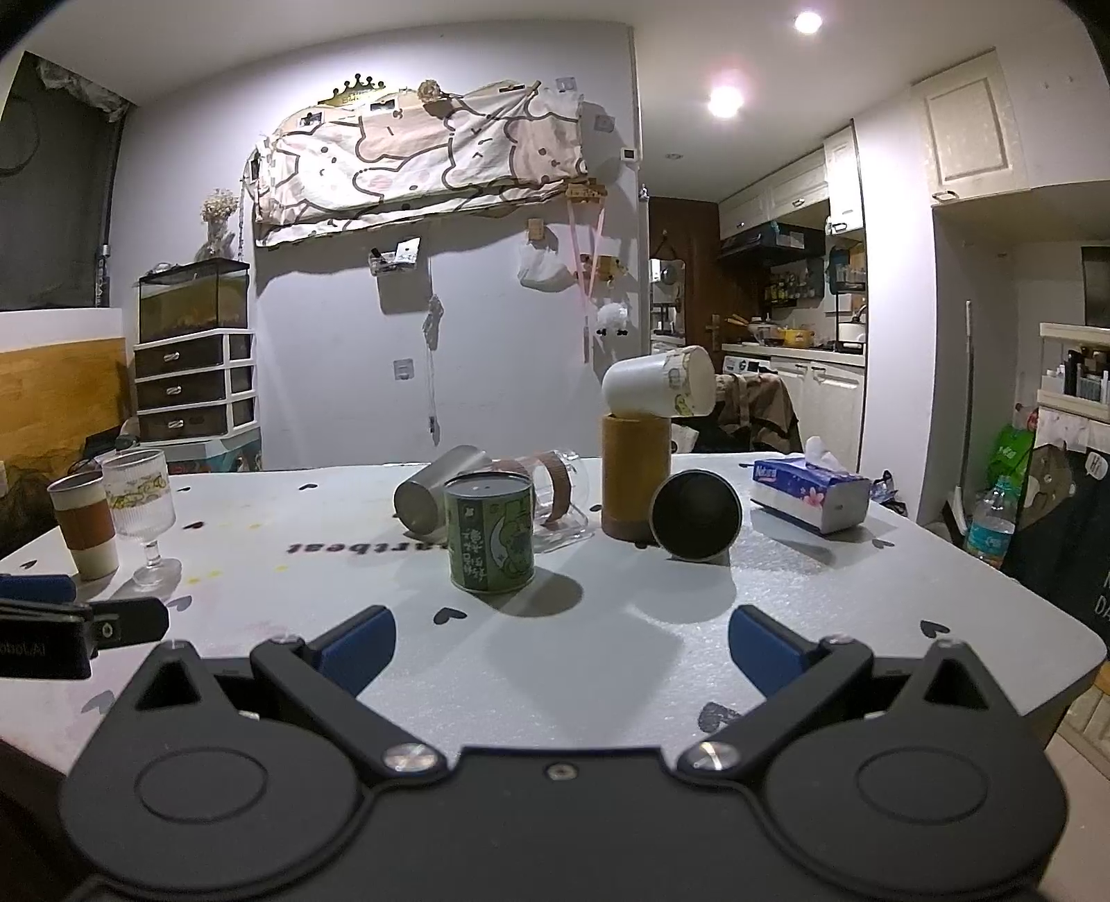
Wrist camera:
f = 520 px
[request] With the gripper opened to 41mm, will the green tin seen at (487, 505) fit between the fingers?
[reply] no
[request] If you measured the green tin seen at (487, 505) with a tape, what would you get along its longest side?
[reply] approximately 97mm
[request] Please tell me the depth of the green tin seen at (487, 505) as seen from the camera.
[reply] approximately 370mm
